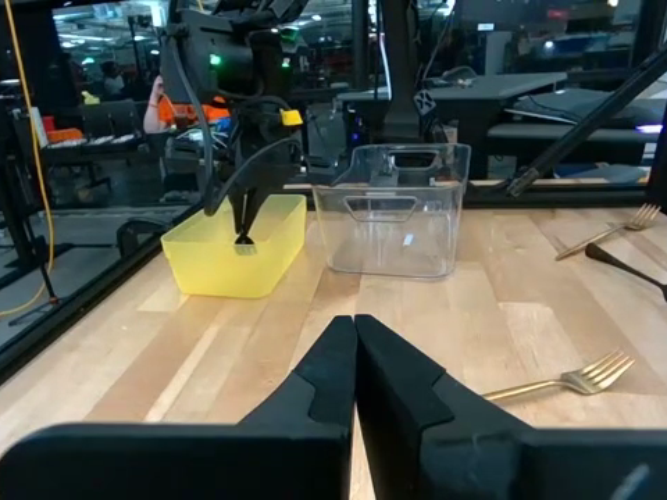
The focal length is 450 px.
[request] Please report the distance between the lens and the spot at pixel <588, 189>.
[reply] Roughly 72.9 centimeters.
[request] What's the range from the camera to the spot at pixel <100, 65>?
[reply] Roughly 316.3 centimeters.
[request] Tell me which of the tines at <245, 247> and the spot at pixel <84, 217> is more distant from the lens.
[reply] The spot at pixel <84, 217>.
